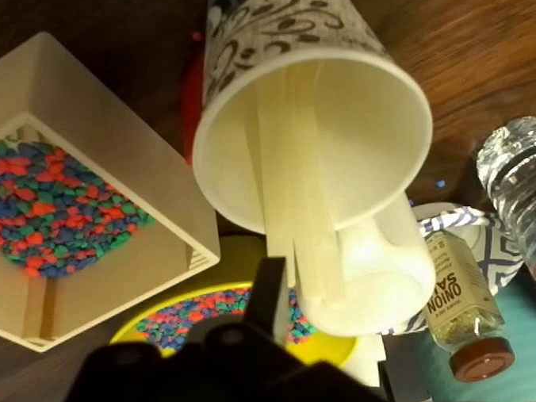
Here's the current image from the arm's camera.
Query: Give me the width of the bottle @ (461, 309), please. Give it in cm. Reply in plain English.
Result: For the bottle @ (461, 309), the width is 4.9 cm.
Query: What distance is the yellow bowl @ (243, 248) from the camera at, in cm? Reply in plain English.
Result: The camera sees the yellow bowl @ (243, 248) at a depth of 38.2 cm.
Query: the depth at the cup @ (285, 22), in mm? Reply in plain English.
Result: Looking through the camera, the cup @ (285, 22) is about 202 mm away.
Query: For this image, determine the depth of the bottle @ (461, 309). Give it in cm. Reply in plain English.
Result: The estimated depth of the bottle @ (461, 309) from the camera is 40.3 cm.
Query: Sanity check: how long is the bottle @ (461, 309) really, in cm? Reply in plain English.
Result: Along its longest axis, the bottle @ (461, 309) measures 10.6 cm.
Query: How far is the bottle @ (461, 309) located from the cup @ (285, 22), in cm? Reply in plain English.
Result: The direct distance between the bottle @ (461, 309) and the cup @ (285, 22) works out to 26.4 cm.
